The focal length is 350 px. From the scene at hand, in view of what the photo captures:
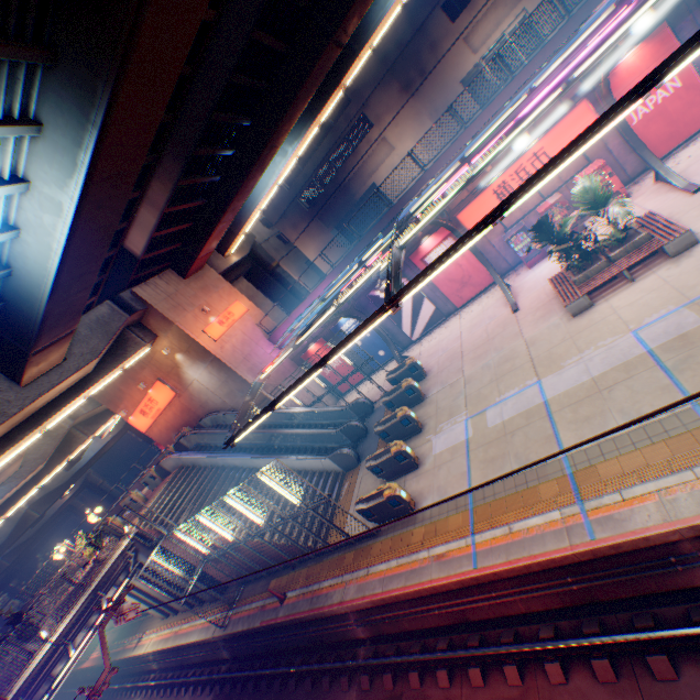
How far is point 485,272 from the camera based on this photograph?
1958cm

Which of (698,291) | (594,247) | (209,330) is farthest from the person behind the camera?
(209,330)

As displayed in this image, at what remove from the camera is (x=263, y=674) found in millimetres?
14350

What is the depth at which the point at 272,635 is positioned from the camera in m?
14.9

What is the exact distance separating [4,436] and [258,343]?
13.6 metres

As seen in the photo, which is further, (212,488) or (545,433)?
(212,488)

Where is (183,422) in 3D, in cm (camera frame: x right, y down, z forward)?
(-1258, 544, 2658)

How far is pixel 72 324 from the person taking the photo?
14509mm

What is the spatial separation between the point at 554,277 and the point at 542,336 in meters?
2.97

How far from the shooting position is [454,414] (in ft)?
47.7

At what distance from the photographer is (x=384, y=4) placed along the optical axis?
18.2 metres

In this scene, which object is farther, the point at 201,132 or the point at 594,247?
the point at 201,132

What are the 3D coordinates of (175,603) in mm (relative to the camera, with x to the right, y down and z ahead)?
(-10872, 15817, 21952)

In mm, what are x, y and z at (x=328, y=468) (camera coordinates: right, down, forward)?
(-1125, 6212, 18484)

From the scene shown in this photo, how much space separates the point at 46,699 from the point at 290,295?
28809 millimetres

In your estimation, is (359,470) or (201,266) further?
(201,266)

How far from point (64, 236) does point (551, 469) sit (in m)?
15.1

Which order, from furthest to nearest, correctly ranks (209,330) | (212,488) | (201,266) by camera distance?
(201,266) > (209,330) > (212,488)

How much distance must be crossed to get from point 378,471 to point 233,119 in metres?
17.1

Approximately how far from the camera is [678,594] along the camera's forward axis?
7.09 m

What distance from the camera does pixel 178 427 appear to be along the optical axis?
27.1 m

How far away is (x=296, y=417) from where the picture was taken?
74.5ft

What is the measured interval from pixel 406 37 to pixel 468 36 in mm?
5218
